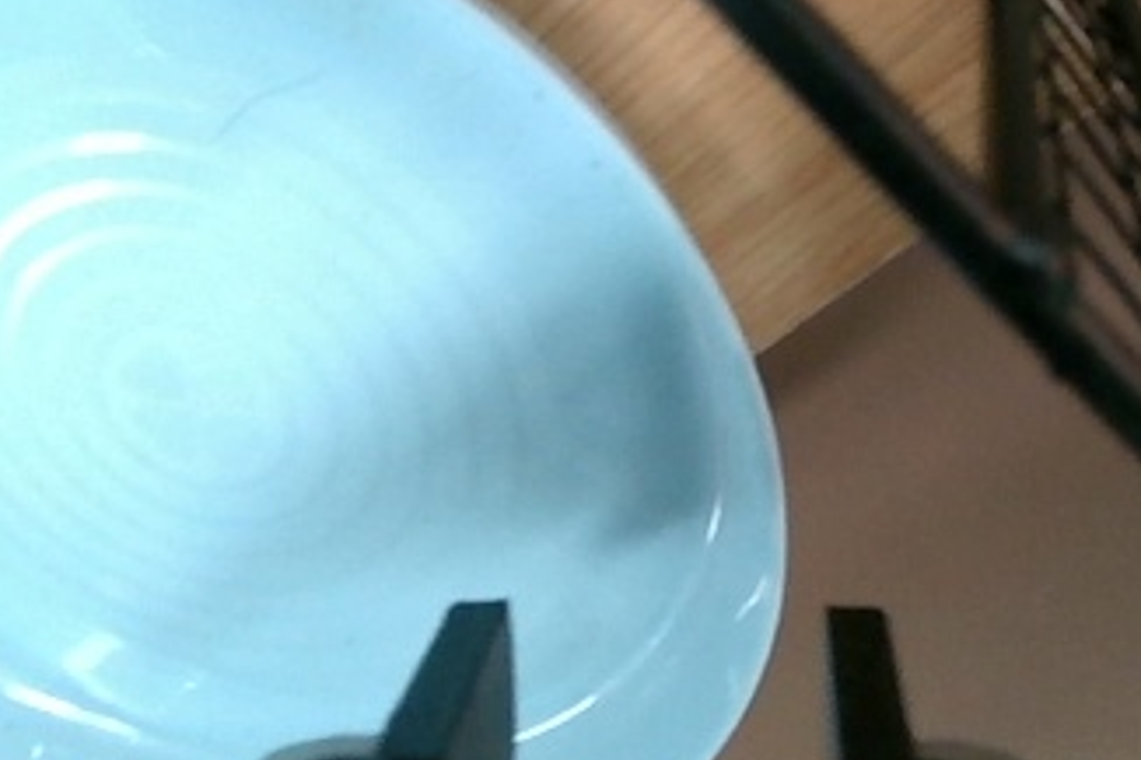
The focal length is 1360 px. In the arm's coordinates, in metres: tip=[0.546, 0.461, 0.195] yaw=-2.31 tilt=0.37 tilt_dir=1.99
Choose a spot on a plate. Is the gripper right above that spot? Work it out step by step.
Plate: at (152, 306)
Where the gripper would land: (720, 521)
Gap right in the image ≈ -0.085 m
Gap up in the image ≈ 0.025 m
Image right, in the arm's axes = (cos(yaw), sin(yaw)) = (cos(-2.31), sin(-2.31)) = (-0.674, -0.739)
Image up, in the arm's axes = (-sin(yaw), cos(yaw)) = (0.739, -0.674)
Move = gap right × image right + gap up × image up = -0.085 × (-0.674, -0.739) + 0.025 × (0.739, -0.674) = (0.076, 0.046) m
Target = tip + move = (0.546, 0.461) + (0.076, 0.046) = (0.622, 0.507) m
Length of the move = √(0.076² + 0.046²) = 0.089 m
Lined up (within 0.02 m)? 0.089 ≥ 0.02, so no
